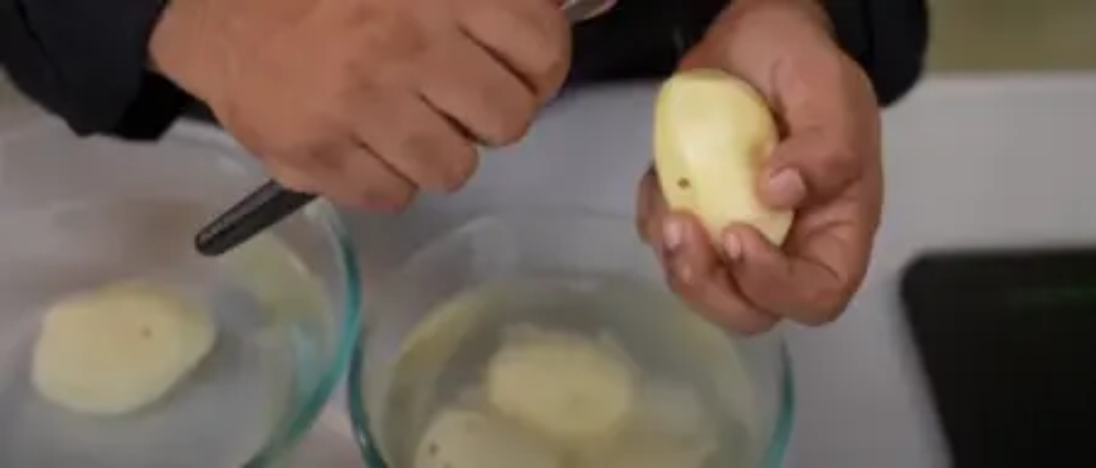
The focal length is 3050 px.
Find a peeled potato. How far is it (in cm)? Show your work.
Pixel: (118, 347)
Edge pixels: (32, 371), (213, 322)
Size in pixels = sqrt((213 - 32)^2 + (371 - 322)^2) = 188 px
Actual size ≈ 8.3 cm
Depth = focal length * actual size / size in pixels = 3050 * 8.3 / 188 = 134.7 cm
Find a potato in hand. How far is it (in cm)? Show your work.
Pixel: (717, 152)
Edge pixels: (685, 71), (775, 244)
Size in pixels = sqrt((775 - 685)^2 + (244 - 71)^2) = 195 px
Actual size ≈ 8.0 cm
Depth = focal length * actual size / size in pixels = 3050 * 8.0 / 195 = 125.1 cm
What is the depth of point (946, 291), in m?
1.459
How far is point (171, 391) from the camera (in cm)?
135.7
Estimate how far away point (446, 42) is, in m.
1.235
